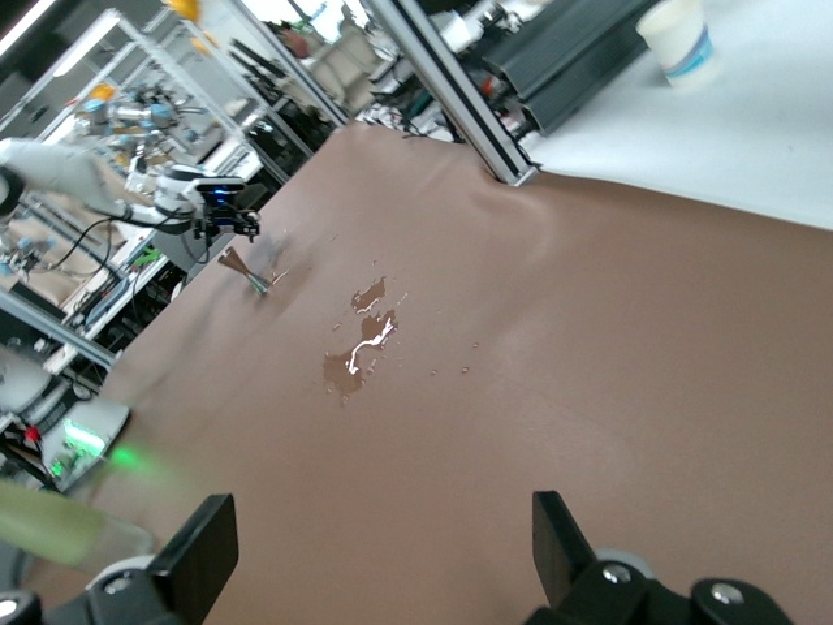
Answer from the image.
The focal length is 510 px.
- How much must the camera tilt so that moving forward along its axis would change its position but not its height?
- Roughly 30°.
